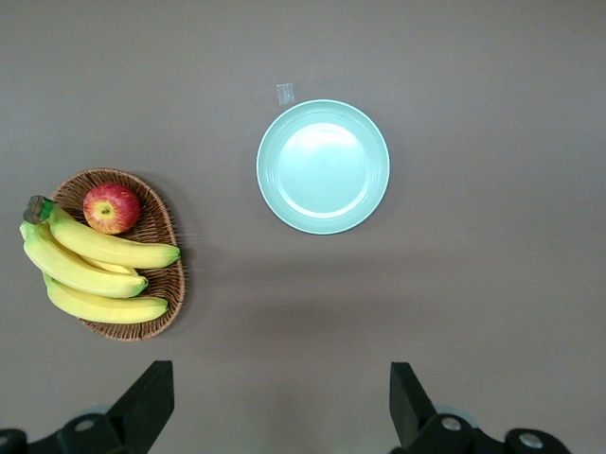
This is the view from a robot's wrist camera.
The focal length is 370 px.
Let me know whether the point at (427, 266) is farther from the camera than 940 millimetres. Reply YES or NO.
NO

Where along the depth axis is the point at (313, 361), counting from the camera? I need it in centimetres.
approximately 61.6 centimetres

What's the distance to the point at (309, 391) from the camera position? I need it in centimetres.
approximately 62.5 centimetres

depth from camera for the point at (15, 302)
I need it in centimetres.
approximately 62.4 centimetres

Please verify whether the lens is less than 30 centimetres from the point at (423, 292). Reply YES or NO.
NO

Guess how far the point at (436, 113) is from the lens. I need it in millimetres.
approximately 547 millimetres

